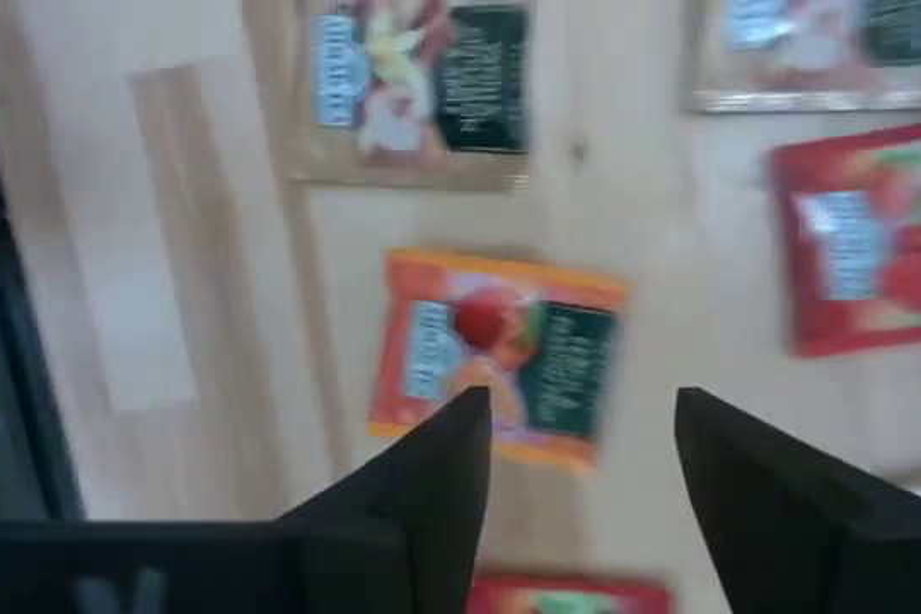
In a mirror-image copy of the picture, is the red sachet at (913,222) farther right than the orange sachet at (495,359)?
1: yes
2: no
2

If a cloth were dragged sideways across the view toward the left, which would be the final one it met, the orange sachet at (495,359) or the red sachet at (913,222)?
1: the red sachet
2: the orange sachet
2

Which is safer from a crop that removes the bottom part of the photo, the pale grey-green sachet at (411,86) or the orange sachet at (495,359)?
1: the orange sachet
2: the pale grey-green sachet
2

